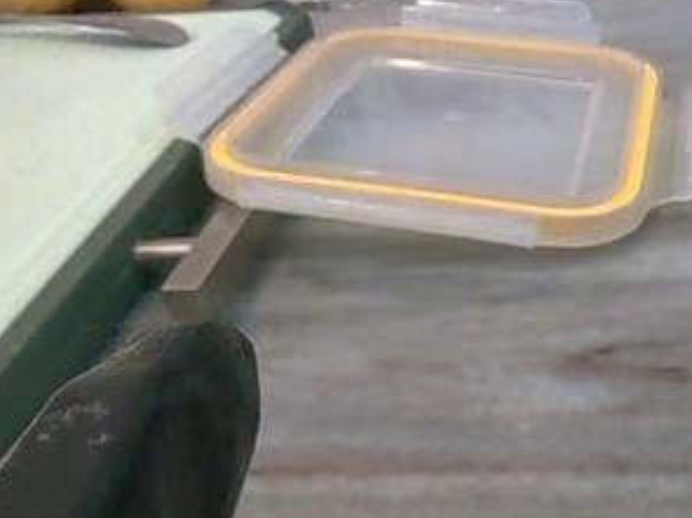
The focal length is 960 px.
which is nearer, the spot at (216, 87) or the spot at (76, 259) the spot at (76, 259)
what is distance of the spot at (512, 29) to the camera
I need it in centimetres. 36.8 cm
Work out how far the spot at (639, 8) is from the camera's viewpoint. I need it in centimetres. 40.6 cm
